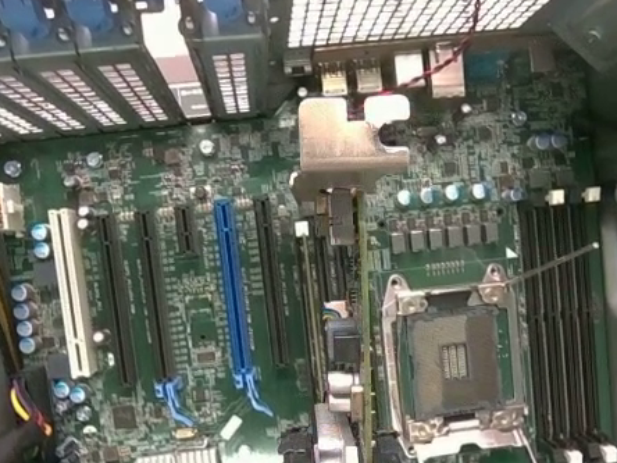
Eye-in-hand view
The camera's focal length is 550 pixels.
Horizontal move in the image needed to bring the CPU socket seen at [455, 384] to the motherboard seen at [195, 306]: left.
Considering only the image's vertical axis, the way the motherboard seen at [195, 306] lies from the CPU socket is up.
